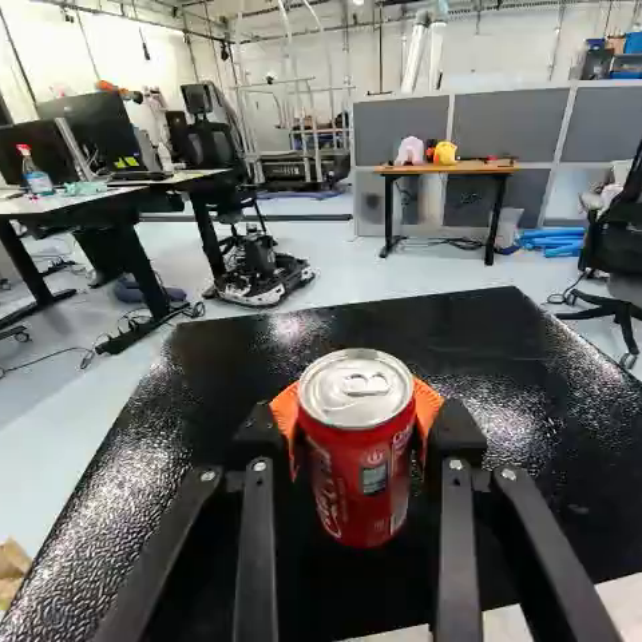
Query: how wide would u say the red can at (356, 393) is
(1) 0.2 in (2) 0.4 in (3) 1.8 in (4) 0.9 in
Result: 3
Query: I'd like the real length of the red can at (356, 393), please.
(1) 7.2 in (2) 4.3 in (3) 2.6 in
Result: 2
Query: Can you tell how far the red can at (356, 393) is from the camera?
(1) 1.4 in (2) 5.9 in (3) 2.9 in
Result: 2
